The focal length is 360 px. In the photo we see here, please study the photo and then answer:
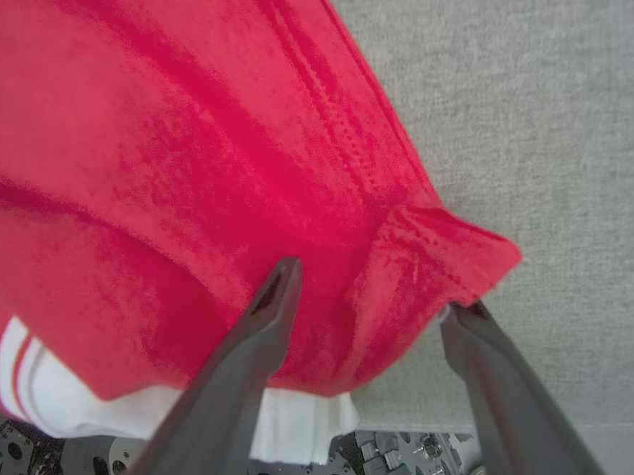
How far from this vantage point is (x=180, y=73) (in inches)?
4.07

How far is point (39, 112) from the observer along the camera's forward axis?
0.365ft

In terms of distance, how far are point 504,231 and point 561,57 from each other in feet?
0.164

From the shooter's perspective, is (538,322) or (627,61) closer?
(627,61)

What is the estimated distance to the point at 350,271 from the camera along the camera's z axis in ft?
0.341

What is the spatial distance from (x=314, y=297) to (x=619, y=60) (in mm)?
107

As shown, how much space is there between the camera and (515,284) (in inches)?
4.10

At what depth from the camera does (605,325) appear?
102mm

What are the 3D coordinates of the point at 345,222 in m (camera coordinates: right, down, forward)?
(0.008, -0.004, 0.102)

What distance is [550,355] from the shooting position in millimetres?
108

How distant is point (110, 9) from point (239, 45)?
0.041 m

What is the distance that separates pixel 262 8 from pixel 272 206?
5.5 cm

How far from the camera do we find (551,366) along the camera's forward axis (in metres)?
0.109

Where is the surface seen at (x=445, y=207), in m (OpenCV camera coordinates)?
(0.038, -0.009, 0.102)

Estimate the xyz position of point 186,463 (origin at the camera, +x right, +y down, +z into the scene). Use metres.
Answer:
(-0.020, 0.036, 0.057)

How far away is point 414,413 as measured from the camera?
125mm

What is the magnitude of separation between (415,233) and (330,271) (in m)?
0.028

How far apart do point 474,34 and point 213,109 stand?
0.076m

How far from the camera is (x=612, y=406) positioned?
0.108 meters
